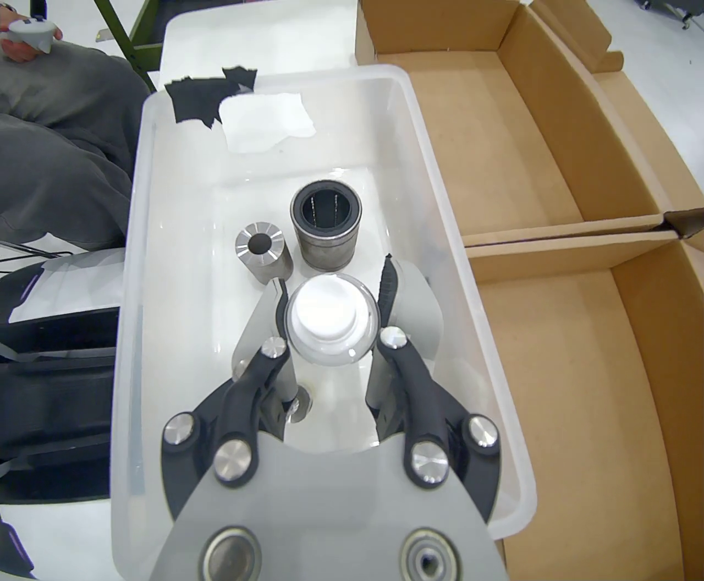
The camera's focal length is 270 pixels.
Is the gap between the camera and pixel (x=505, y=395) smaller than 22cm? yes
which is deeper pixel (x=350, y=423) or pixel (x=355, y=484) pixel (x=350, y=423)
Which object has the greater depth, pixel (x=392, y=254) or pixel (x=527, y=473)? pixel (x=392, y=254)
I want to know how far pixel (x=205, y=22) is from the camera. 36.5cm
